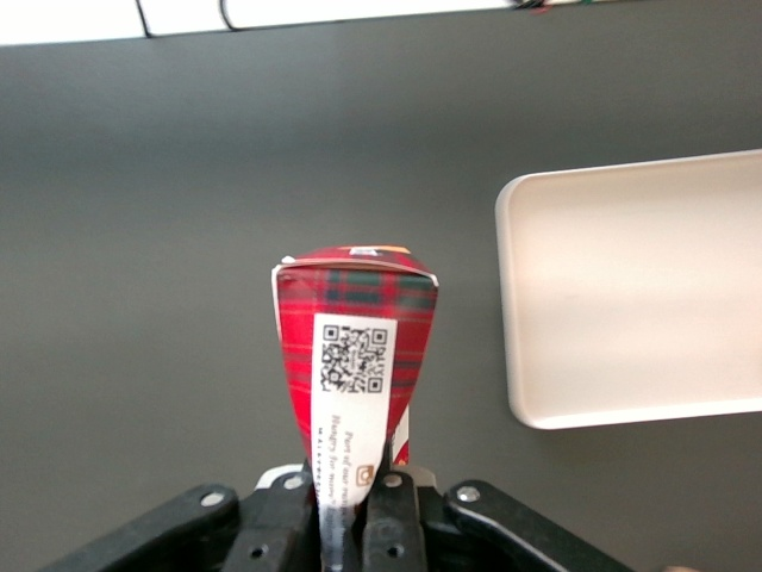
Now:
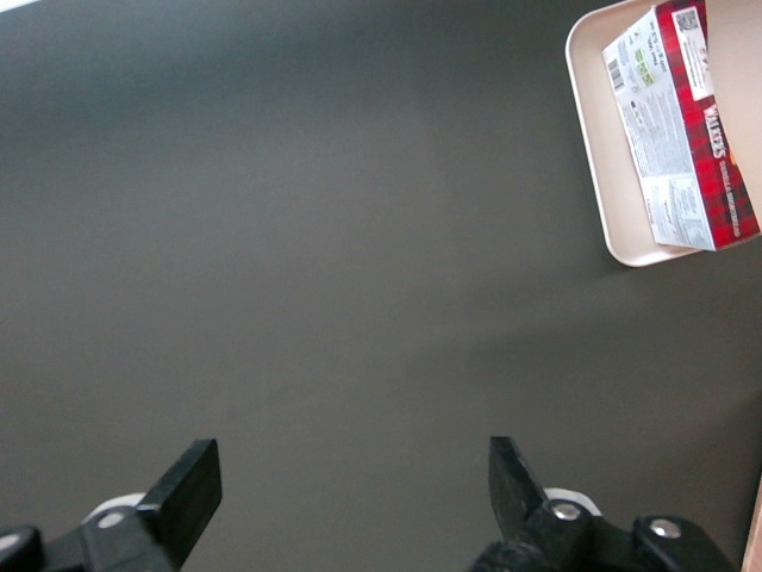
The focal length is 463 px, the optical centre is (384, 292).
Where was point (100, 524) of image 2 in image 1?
on the gripper
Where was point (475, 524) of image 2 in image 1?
out of view
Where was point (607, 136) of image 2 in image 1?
[529, 295]
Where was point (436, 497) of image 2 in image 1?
out of view
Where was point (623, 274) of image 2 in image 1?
[524, 433]
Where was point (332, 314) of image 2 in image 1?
[225, 414]
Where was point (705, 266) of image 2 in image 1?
[605, 441]
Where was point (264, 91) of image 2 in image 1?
[200, 179]
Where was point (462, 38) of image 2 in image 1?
[404, 172]
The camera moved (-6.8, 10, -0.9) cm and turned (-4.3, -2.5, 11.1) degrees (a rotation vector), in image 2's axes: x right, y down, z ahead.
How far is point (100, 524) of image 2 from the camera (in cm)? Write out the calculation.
In image 1: it moves with the camera, so can't triangulate
Estimated depth ~ 10.1 cm
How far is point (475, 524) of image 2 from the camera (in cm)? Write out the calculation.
In image 1: out of view, so can't triangulate
Estimated depth ~ 56.3 cm
